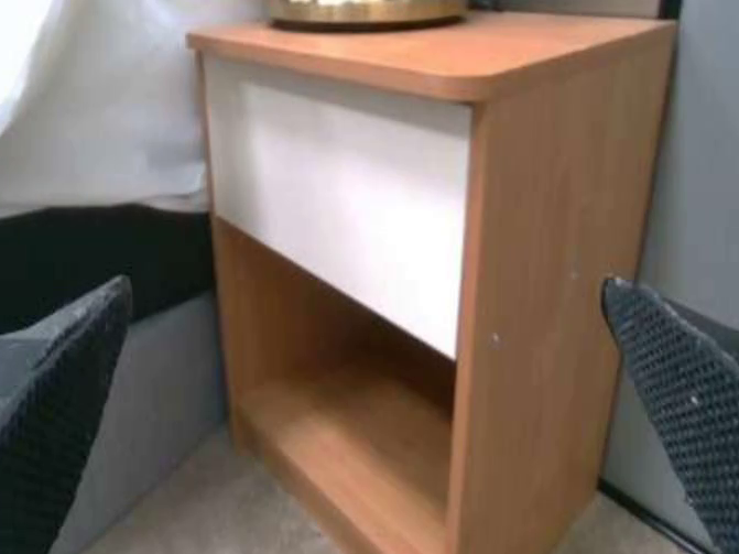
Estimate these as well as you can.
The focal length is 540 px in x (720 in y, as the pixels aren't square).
Between the point at x=538, y=426 and the point at x=188, y=465, which is nearer the lens? Tell me briefly. The point at x=538, y=426.
Relative to the camera, is the point at x=229, y=52 nearer than the point at x=188, y=267? yes
Compared with the point at x=129, y=110, is the point at x=308, y=369 farther from the camera? yes
